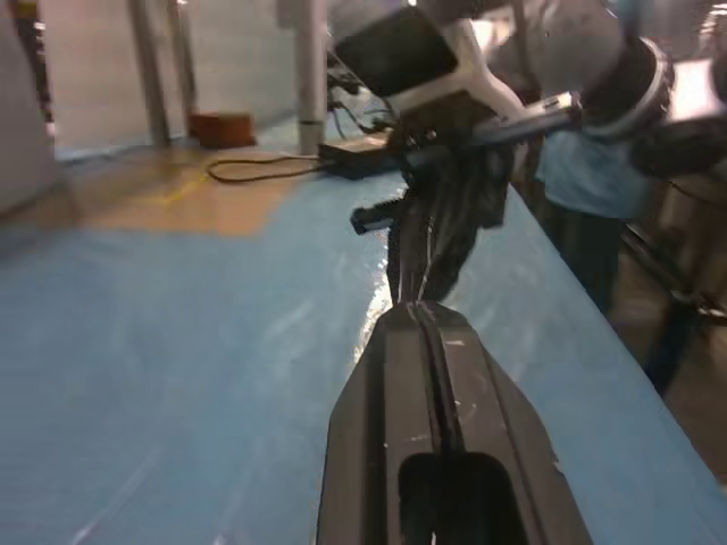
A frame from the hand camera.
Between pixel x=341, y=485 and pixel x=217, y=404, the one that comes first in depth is pixel x=341, y=485.
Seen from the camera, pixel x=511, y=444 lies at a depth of 6.3 cm.
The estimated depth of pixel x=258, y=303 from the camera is 34.2 cm.
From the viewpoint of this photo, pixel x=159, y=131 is 87.1 cm away.
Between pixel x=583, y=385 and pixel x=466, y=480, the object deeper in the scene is pixel x=583, y=385.
